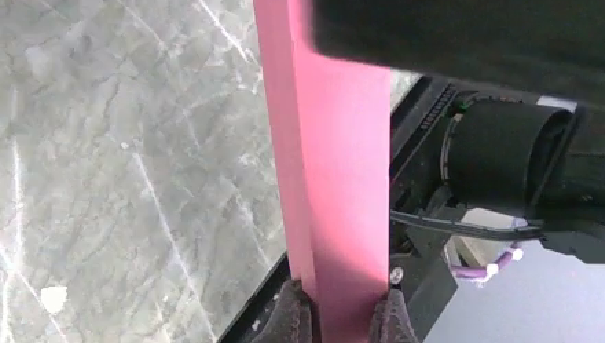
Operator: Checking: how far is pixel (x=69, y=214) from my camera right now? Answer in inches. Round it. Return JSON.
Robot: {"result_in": 9}
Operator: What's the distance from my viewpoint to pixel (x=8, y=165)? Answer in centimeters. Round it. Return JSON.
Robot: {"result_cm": 20}
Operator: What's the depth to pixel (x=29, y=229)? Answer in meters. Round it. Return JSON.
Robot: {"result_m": 0.21}
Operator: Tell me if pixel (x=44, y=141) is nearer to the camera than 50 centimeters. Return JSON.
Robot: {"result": true}
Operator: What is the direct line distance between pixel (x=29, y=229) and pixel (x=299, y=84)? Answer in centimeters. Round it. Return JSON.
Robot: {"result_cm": 15}
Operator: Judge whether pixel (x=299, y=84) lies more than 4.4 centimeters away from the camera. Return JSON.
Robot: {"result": true}
